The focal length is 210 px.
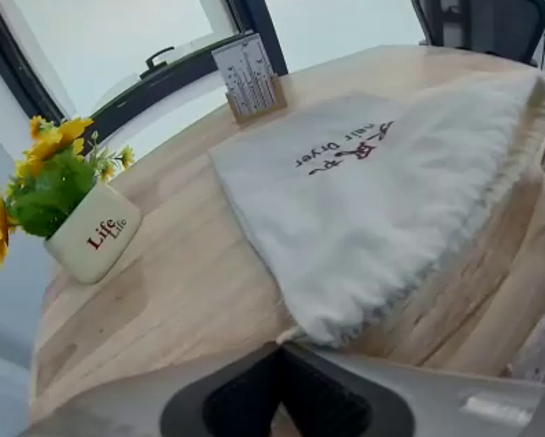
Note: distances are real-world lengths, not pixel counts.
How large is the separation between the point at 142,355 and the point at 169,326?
0.033 metres

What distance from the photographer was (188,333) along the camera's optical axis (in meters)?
0.125

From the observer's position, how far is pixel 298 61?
884 mm

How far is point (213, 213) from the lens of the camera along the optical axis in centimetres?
20.7

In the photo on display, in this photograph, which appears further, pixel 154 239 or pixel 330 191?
pixel 154 239

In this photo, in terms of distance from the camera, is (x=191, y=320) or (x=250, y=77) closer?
(x=191, y=320)

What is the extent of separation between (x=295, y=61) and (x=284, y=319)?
1.126m

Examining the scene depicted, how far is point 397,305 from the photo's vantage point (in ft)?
0.343

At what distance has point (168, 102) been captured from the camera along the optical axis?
0.748 meters

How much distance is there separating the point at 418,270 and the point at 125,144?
100.0cm

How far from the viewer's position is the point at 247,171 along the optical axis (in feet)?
0.718

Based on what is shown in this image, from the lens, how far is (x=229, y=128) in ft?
1.286

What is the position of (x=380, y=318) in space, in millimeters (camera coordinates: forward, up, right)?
(105, -58, 64)

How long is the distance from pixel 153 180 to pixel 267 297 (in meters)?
0.338

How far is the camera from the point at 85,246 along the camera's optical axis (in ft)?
0.620

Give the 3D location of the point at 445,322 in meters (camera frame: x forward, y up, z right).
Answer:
(0.079, -0.051, 0.089)

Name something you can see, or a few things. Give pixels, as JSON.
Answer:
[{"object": "cloth", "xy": [298, 326]}]

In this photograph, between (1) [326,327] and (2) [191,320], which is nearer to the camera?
(1) [326,327]
